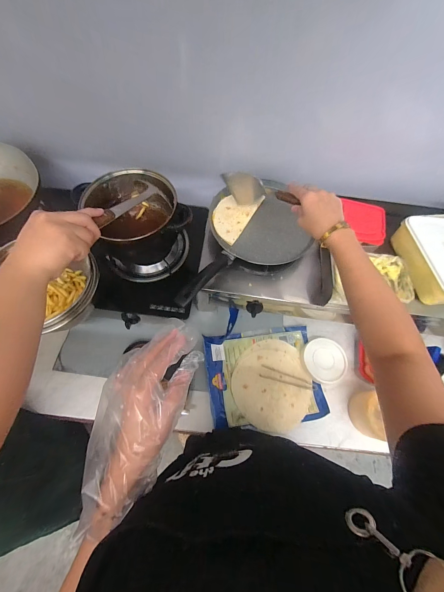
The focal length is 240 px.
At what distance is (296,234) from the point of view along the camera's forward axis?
59.3 centimetres

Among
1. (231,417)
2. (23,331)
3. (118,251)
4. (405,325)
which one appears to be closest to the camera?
(23,331)

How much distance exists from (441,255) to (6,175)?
1078 millimetres

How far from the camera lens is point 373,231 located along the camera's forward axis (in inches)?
22.55

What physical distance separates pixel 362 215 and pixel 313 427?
0.54 metres

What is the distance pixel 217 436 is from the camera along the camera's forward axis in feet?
1.68

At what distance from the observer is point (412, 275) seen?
0.56 m

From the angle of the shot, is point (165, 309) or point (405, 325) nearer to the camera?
point (405, 325)

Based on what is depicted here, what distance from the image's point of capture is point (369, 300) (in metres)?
0.35

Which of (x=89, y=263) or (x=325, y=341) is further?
(x=325, y=341)

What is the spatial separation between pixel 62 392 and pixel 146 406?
0.48m

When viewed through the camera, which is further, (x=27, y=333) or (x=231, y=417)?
(x=231, y=417)

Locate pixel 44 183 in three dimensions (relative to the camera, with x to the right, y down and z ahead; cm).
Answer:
(-52.8, -33.5, 70.6)

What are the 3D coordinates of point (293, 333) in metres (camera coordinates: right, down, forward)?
(0.203, 0.105, 0.672)

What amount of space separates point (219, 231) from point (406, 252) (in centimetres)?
44.9

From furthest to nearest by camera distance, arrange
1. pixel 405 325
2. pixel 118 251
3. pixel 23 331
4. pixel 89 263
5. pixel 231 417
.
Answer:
pixel 118 251, pixel 231 417, pixel 89 263, pixel 405 325, pixel 23 331

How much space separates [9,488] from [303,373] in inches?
25.65

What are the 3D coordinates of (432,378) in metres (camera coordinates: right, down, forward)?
(0.250, 0.098, 0.282)

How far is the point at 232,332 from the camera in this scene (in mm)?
666

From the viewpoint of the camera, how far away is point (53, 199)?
0.74 m

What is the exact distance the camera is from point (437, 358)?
1.870 feet

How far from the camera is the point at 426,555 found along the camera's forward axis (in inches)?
5.80

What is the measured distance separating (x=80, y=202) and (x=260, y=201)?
0.43 metres
